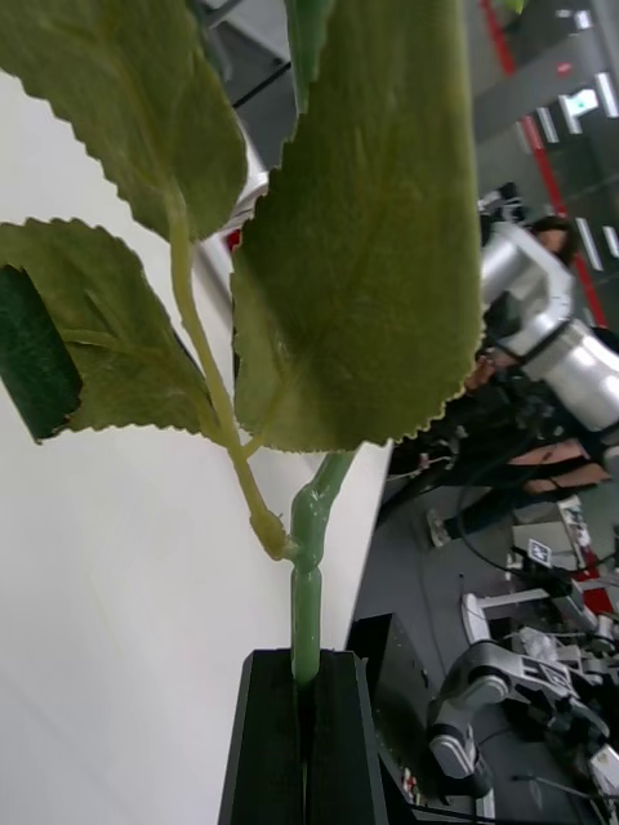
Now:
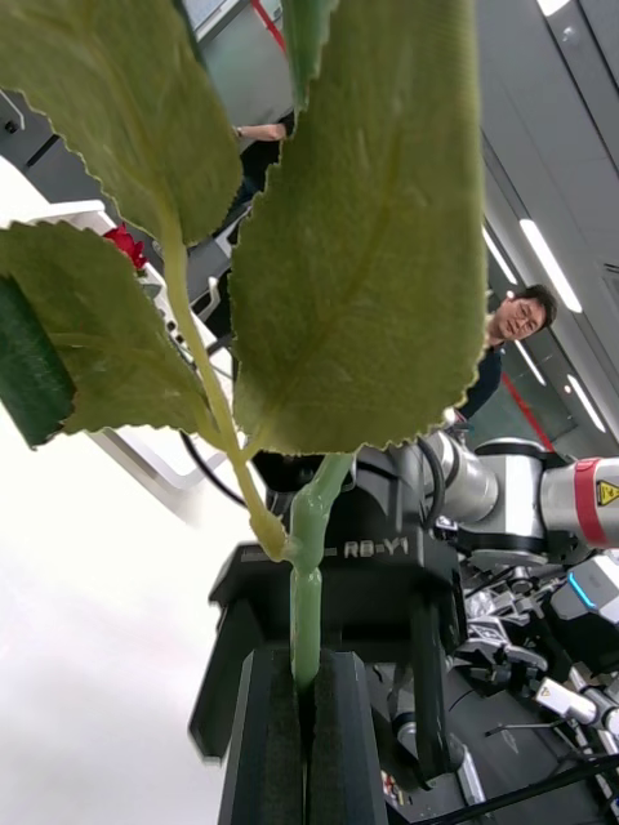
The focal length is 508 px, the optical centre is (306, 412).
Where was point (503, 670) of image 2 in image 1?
[563, 721]
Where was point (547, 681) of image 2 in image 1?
[607, 748]
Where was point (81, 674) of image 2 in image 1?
[229, 586]
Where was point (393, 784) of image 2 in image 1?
[414, 785]
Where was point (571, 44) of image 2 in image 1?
out of view
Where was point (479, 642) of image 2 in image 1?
[542, 684]
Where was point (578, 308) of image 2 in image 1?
out of view
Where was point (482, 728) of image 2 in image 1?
[510, 771]
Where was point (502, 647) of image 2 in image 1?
[567, 698]
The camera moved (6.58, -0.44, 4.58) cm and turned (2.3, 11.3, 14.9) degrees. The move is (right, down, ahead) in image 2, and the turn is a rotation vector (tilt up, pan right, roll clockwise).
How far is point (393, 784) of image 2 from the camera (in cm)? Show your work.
Match in image 1: (414, 785)
Lens distortion: too large to triangulate
Estimated depth ≈ 175.6 cm
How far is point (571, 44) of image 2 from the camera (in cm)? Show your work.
Match in image 1: out of view, so can't triangulate
Estimated depth ≈ 334.9 cm
